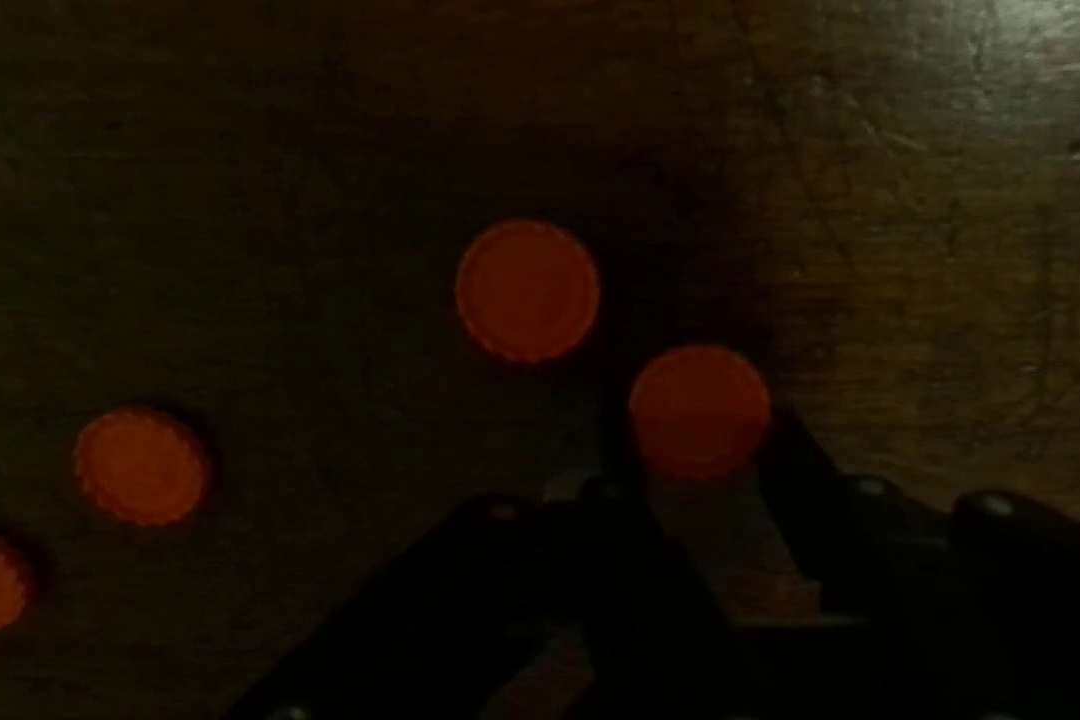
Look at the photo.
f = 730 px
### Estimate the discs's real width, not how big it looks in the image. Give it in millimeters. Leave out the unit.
29

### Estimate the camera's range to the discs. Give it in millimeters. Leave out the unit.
151

